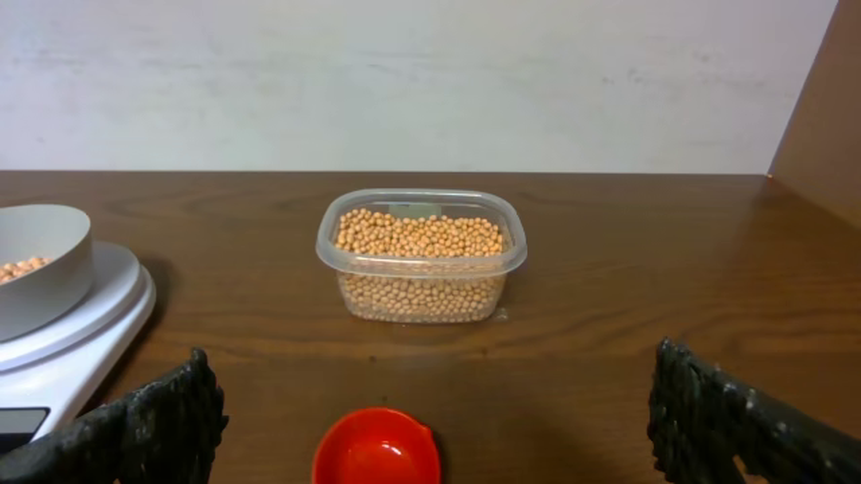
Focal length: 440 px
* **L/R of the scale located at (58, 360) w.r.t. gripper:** left
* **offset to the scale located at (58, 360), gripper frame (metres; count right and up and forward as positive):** -0.239, -0.117, 0.149
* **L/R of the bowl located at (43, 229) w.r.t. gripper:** left
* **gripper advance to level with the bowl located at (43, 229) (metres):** 0.226
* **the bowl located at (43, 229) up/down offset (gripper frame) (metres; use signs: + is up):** -0.057
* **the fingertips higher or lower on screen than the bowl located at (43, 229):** lower
